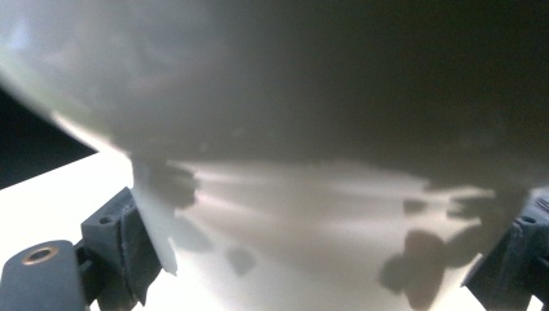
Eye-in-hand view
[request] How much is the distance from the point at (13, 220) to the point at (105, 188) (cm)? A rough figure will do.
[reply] 11 centimetres
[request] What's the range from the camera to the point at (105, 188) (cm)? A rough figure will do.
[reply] 42 centimetres
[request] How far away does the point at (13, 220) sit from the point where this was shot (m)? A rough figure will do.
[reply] 0.35 metres
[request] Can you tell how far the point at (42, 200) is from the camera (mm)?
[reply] 388 millimetres
